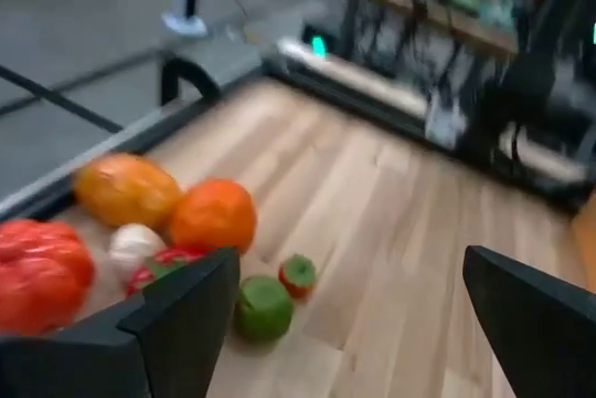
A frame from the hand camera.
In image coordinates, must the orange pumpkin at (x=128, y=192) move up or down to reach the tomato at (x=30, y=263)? Down.
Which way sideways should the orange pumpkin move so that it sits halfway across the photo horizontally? Right.
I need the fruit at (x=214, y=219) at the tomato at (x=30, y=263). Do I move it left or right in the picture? Left.
